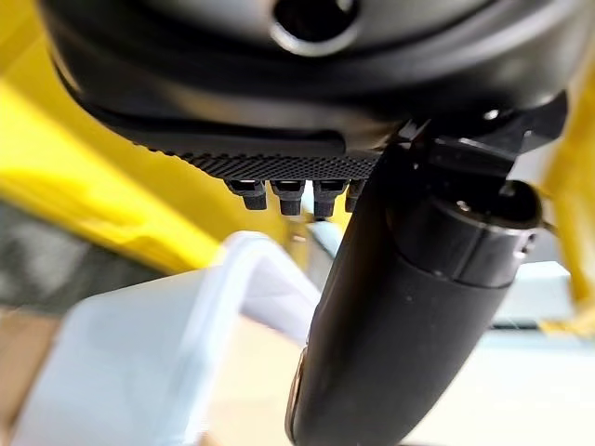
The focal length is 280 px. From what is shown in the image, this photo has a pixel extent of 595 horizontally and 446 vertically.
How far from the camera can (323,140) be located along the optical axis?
0.06 m

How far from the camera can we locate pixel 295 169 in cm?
8.3

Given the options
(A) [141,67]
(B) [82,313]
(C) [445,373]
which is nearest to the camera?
(A) [141,67]

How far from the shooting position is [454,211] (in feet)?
0.17

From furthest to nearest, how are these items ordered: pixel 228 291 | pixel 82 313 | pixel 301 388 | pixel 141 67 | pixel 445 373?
pixel 82 313, pixel 228 291, pixel 301 388, pixel 445 373, pixel 141 67

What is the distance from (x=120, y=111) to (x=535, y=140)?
83mm

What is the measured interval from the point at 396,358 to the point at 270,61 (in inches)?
2.79

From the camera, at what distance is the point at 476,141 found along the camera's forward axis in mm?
50

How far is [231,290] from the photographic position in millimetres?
228

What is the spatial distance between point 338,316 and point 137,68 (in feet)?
0.22

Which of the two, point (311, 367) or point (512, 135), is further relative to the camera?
point (311, 367)

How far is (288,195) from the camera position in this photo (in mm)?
135

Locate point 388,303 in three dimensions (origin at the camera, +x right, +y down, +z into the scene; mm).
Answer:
(18, 16, 65)

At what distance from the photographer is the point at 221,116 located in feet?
0.19

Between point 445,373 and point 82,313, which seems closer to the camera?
point 445,373

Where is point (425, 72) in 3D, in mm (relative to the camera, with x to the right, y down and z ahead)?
(19, -26, 46)

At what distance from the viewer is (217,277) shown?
232 millimetres

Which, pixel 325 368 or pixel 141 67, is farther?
pixel 325 368

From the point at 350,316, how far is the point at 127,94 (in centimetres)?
6.8

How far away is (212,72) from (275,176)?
3.9cm

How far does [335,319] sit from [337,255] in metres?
0.02

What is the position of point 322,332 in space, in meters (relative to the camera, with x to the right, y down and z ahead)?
(0.003, 0.028, 0.081)

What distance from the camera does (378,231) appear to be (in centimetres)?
6.2
